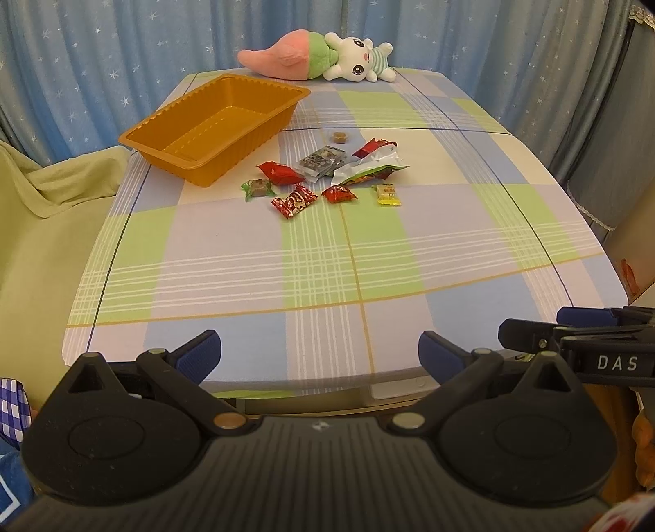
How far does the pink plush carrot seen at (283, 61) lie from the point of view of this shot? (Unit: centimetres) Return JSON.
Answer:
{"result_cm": 59}
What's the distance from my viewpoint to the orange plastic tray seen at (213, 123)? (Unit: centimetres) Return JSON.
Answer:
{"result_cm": 51}
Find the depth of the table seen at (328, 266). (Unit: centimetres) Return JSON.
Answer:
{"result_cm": 33}
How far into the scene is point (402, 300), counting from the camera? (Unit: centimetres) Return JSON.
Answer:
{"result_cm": 31}
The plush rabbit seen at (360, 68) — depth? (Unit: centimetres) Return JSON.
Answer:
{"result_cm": 63}
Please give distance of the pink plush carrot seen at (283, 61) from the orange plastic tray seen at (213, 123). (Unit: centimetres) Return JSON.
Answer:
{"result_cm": 24}
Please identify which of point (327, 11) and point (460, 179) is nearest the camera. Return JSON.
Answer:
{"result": "point (460, 179)"}
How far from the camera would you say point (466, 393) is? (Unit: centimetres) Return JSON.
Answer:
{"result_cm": 7}
